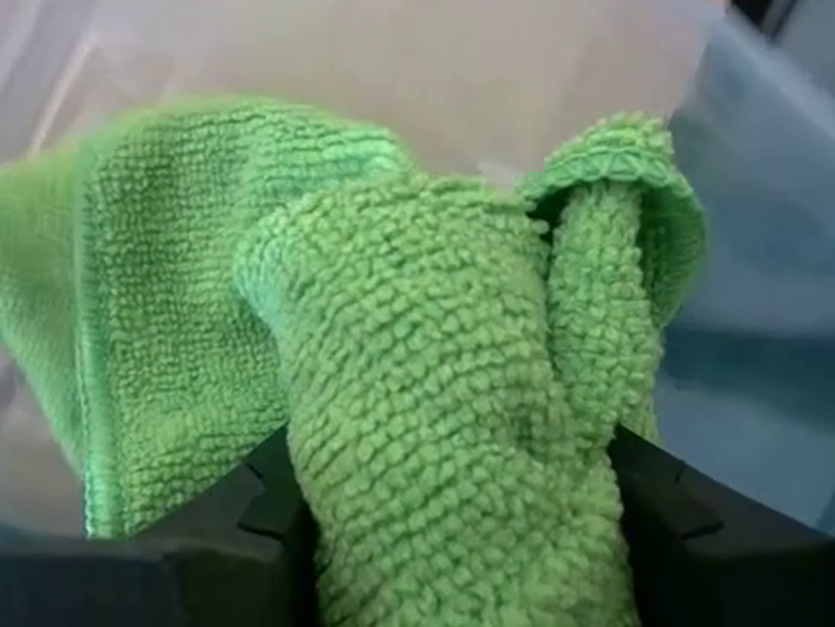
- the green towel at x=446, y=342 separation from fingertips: 40 mm.
